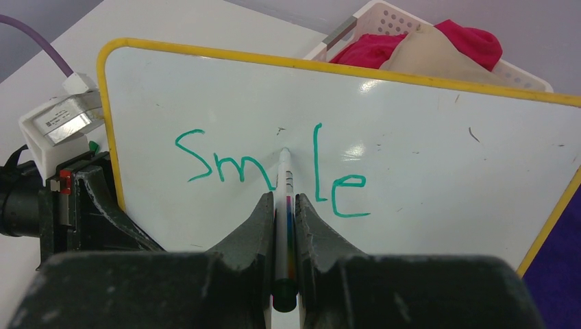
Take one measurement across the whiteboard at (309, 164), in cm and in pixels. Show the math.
True size: about 33.9 cm
Endpoints: (109, 139), (569, 197)
Apparent size = sqrt((569 - 109)^2 + (197 - 139)^2) = 464 px
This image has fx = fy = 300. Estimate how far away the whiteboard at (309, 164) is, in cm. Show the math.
Depth = focal length * true size / apparent size = 300 * 33.9 / 464 = 21.9 cm
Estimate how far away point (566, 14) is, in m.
0.392
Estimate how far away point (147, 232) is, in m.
0.261
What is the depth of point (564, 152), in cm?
19.1
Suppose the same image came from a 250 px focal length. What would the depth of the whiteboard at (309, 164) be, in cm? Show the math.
Depth = focal length * true size / apparent size = 250 * 33.9 / 464 = 18.3 cm
